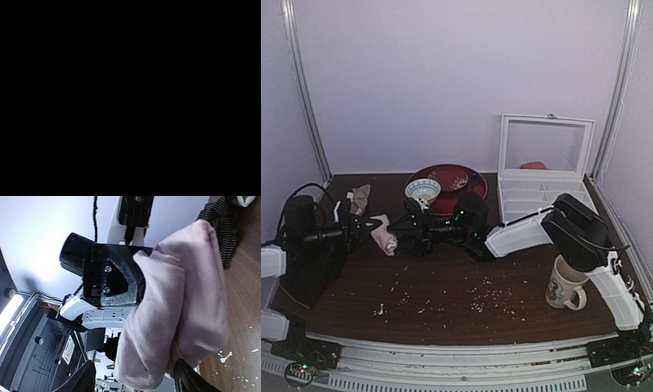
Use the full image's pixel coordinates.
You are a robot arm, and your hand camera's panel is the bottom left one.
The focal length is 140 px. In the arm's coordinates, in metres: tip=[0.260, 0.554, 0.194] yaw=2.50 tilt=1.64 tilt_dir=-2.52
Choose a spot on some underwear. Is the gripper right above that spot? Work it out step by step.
Underwear: at (183, 298)
Where the gripper would land: (134, 367)
Gap right in the picture ≈ 0.058 m
Gap up in the picture ≈ -0.011 m, after correcting for the viewing angle (in raw pixels, the point is above the landing spot)
Picture right, in the arm's axes = (cos(yaw), sin(yaw)) = (cos(2.50), sin(2.50)) = (-0.801, 0.598)
Picture up, in the arm's axes = (-sin(yaw), cos(yaw)) = (-0.598, -0.801)
Move = gap right * picture right + gap up * picture up = 0.058 * (-0.801, 0.598) + (-0.011) * (-0.598, -0.801) = (-0.040, 0.043) m
Target = tip + move = (0.260, 0.554) + (-0.040, 0.043) = (0.220, 0.597) m
Distance to move = sqrt((-0.040)^2 + 0.043^2) = 0.059 m
Lined up (within 0.02 m)? 0.059 >= 0.02, so no
